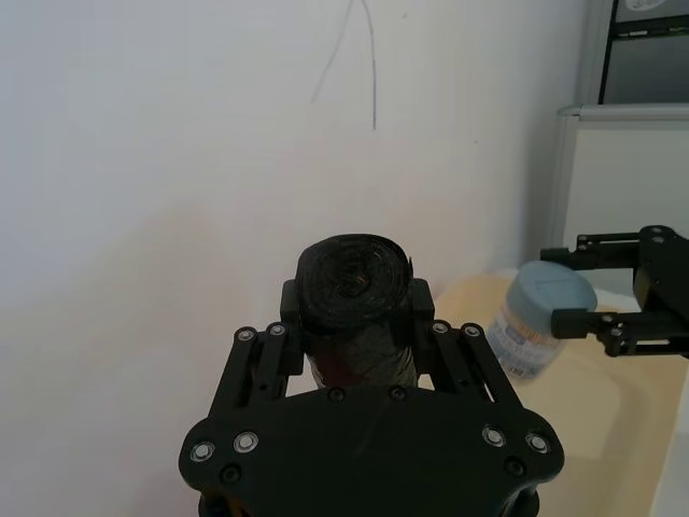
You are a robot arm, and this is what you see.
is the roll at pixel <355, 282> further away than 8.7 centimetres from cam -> yep
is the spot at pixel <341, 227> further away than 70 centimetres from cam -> nope
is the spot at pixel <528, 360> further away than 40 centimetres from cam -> nope
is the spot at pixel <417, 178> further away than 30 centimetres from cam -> yep
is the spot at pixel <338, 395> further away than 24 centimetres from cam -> nope
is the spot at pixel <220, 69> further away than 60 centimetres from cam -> nope
